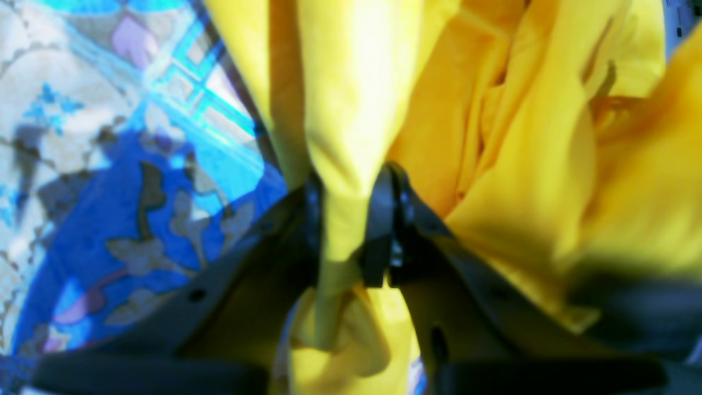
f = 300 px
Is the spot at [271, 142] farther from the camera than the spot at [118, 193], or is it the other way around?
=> The spot at [271, 142].
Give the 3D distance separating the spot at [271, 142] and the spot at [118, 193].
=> 5.0cm.
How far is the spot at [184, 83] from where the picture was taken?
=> 9.4cm.
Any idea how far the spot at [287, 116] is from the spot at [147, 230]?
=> 5.8cm.
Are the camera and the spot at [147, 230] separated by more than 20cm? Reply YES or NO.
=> NO.
